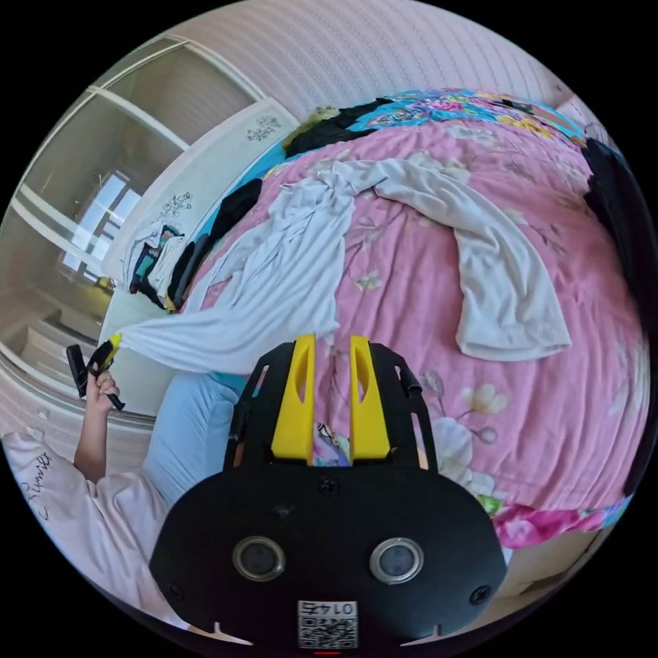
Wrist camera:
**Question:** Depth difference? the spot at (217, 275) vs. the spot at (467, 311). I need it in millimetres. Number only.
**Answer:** 421

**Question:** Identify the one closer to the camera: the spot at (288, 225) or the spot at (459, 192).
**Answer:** spot at (459, 192)

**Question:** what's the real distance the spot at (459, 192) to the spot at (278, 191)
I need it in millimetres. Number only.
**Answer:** 686

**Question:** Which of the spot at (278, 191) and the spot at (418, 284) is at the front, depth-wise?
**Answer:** spot at (418, 284)

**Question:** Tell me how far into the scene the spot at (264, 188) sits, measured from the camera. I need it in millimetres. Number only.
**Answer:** 775

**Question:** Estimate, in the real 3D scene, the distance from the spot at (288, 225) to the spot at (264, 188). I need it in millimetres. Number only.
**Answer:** 595

